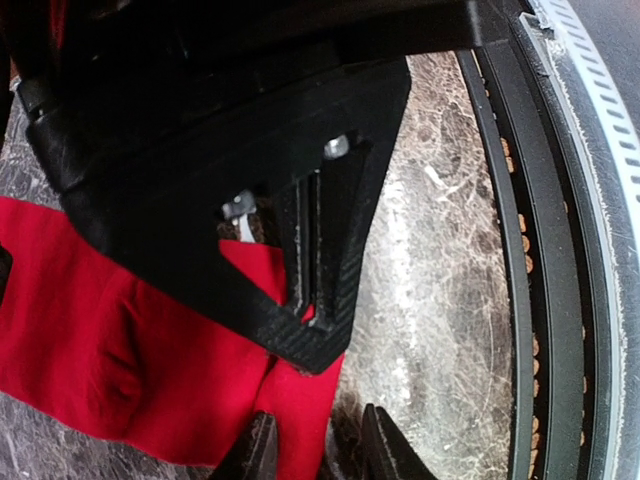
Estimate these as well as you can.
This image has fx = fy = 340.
Q: depth check: the spot at pixel (265, 265) vs the spot at pixel (330, 280), which is farther
Format: JSON
A: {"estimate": "spot at pixel (265, 265)"}
Q: I'm trying to figure out how much farther back the spot at pixel (578, 333) is than the spot at pixel (190, 454). Any idea? (Unit: meters) Format: JSON
A: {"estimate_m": 0.021}
Q: How far does the spot at pixel (353, 456) lie from the point of view of this shot? (Unit: meters) Format: JSON
A: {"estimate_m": 0.099}
Q: Let me check the distance from the spot at pixel (353, 456) to the spot at pixel (190, 454). (Unit: meters) Format: JSON
A: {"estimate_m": 0.053}
Q: distance from the spot at pixel (330, 280) to the spot at pixel (392, 273)? (Unit: meters) Format: JSON
A: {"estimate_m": 0.040}
Q: Checking: how far is the spot at pixel (385, 360) from my camera right now? (Unit: meters) Format: JSON
A: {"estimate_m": 0.108}
Q: Is the spot at pixel (392, 273) in excess of 0.29m from the lens? Format: JSON
A: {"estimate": false}
